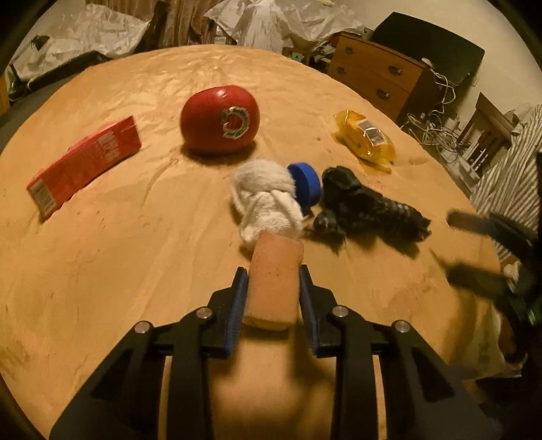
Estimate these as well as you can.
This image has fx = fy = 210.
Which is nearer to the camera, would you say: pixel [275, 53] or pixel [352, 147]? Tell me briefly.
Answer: The nearer to the camera, of pixel [275, 53] and pixel [352, 147], is pixel [352, 147].
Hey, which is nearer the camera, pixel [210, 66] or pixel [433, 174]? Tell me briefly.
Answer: Comparing pixel [210, 66] with pixel [433, 174], the nearer to the camera is pixel [433, 174].
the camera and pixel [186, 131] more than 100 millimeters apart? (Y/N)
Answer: Y.
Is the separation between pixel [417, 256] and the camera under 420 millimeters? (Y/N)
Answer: Y.
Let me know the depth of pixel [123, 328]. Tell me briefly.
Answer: Seen from the camera, pixel [123, 328] lies at a depth of 86 millimeters.
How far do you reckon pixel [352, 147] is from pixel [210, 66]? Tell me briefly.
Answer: Pixel [352, 147] and pixel [210, 66] sit about 484 millimeters from each other.
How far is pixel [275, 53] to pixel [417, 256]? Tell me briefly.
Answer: Between pixel [275, 53] and pixel [417, 256], the distance is 1059 millimeters.
